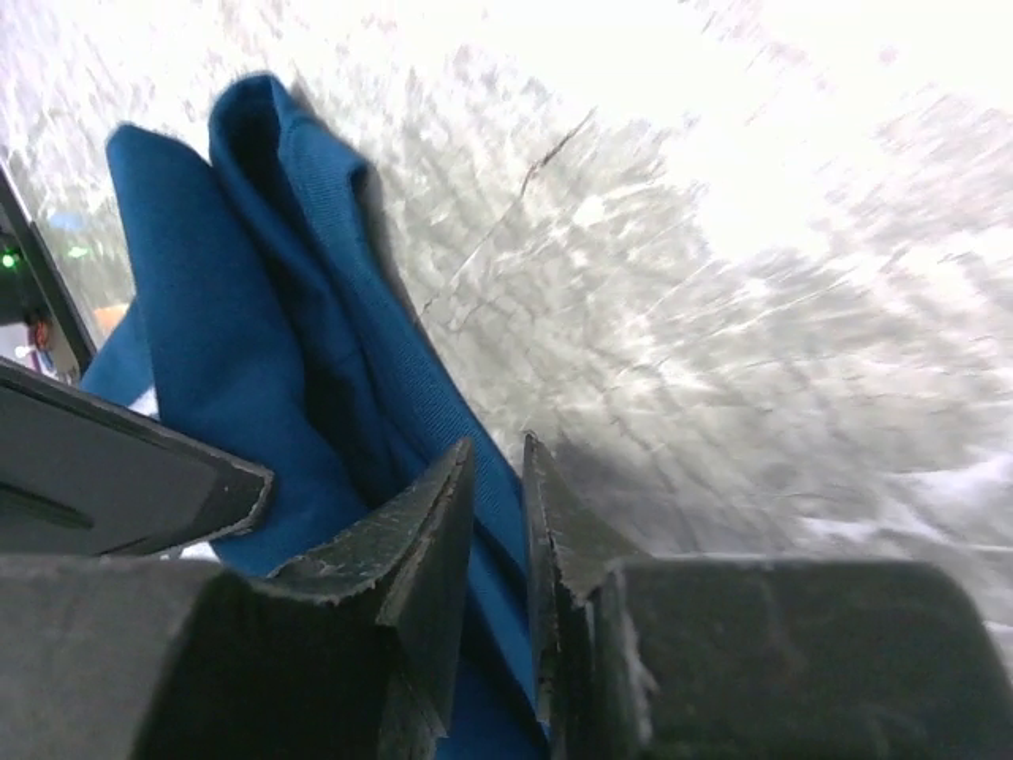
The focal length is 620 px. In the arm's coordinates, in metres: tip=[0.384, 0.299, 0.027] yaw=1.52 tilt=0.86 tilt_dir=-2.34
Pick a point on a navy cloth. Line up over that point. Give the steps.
Navy cloth: at (276, 344)
Spot straight below the gripper: (529, 437)
Offset right in the picture ≈ -0.062 m
Offset up in the picture ≈ 0.020 m
Picture right, in the arm's axes = (cos(yaw), sin(yaw)) = (cos(1.52), sin(1.52)) = (0.051, 0.999)
Picture up, in the arm's axes = (-sin(yaw), cos(yaw)) = (-0.999, 0.051)
Move = offset right · picture right + offset up · picture up = -0.062 · (0.051, 0.999) + 0.020 · (-0.999, 0.051) = (-0.023, -0.061) m
Goal = tip + move = (0.384, 0.299) + (-0.023, -0.061) = (0.361, 0.238) m
Distance to move = √((-0.023)² + (-0.061)²) = 0.065 m
Lined up before the move (within 0.02 m)? 0.065 ≥ 0.02, so no
